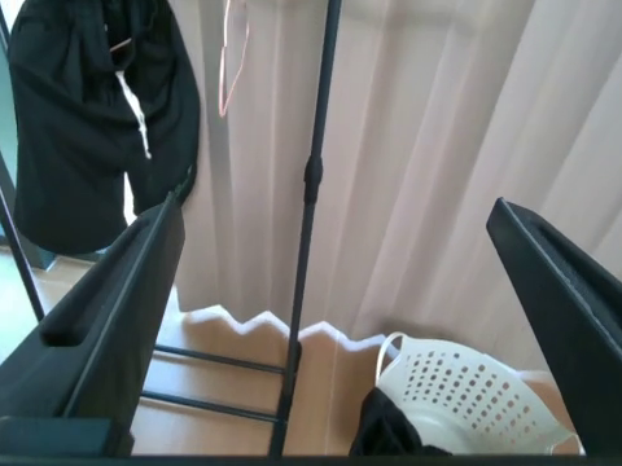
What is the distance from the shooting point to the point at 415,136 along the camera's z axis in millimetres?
940

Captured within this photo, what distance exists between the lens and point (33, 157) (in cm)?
77.9

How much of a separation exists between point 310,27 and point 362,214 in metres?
0.475

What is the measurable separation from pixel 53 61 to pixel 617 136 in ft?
3.633

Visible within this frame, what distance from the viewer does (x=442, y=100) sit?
0.874 m

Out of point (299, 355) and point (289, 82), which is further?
point (299, 355)

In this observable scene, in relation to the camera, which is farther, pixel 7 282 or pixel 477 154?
pixel 7 282

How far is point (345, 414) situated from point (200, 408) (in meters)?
0.420

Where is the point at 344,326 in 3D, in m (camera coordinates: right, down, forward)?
(0.110, 0.317, 1.397)

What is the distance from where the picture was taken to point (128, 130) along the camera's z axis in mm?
810

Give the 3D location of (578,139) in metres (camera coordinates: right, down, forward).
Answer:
(0.573, -0.201, 0.883)

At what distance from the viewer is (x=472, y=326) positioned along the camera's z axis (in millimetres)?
1309

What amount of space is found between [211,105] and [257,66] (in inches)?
5.93

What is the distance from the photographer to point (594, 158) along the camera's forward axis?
90.7 cm

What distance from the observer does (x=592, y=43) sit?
0.756m

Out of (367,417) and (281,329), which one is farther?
(281,329)

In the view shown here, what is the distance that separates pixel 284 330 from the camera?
4.715 ft

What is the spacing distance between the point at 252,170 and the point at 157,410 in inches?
28.66

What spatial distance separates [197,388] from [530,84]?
1.168 meters

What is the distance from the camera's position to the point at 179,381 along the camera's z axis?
1.243 m

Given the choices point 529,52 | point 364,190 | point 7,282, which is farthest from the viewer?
point 7,282

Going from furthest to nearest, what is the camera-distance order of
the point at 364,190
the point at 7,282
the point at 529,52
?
the point at 7,282 > the point at 364,190 > the point at 529,52

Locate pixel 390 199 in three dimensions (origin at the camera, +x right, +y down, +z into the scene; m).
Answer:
(0.202, -0.084, 1.060)
